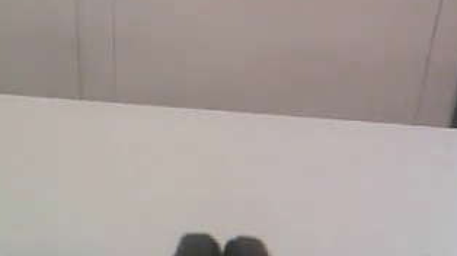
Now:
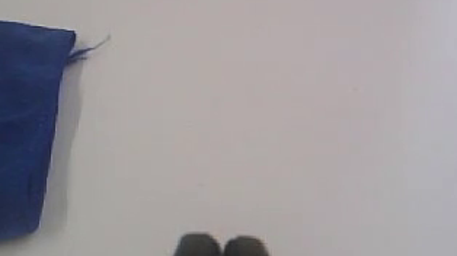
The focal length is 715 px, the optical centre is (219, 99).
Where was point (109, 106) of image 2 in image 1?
out of view
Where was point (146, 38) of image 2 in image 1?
out of view
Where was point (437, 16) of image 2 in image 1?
out of view
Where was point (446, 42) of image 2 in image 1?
out of view
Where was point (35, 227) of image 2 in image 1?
out of view
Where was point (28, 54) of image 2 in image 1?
out of view
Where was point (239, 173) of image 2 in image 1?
out of view
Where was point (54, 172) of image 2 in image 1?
out of view
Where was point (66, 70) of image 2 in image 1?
out of view
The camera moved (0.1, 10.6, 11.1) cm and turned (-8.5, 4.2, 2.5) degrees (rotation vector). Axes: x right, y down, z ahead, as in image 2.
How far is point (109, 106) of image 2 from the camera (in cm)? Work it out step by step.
In image 1: out of view, so can't triangulate
Depth by eye: about 41.4 cm
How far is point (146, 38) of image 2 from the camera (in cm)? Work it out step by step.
In image 1: out of view, so can't triangulate
Depth by eye: about 47.5 cm
